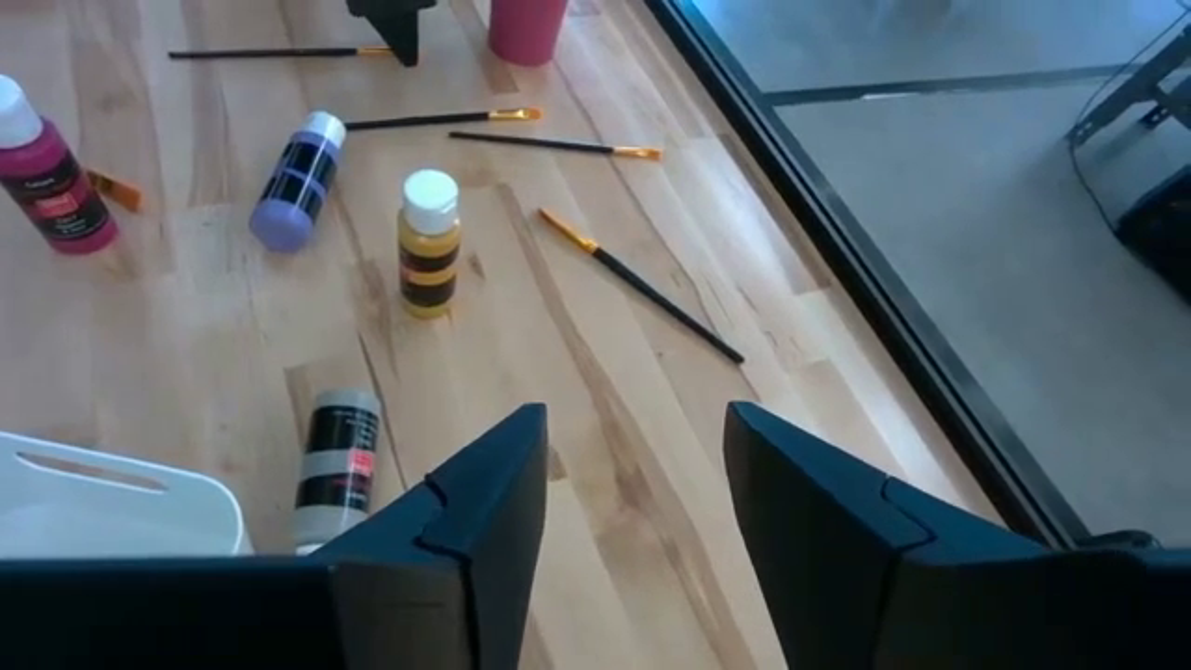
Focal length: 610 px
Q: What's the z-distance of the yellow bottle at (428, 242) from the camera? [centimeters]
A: 32.0 centimeters
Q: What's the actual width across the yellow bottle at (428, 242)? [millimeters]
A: 32 millimeters
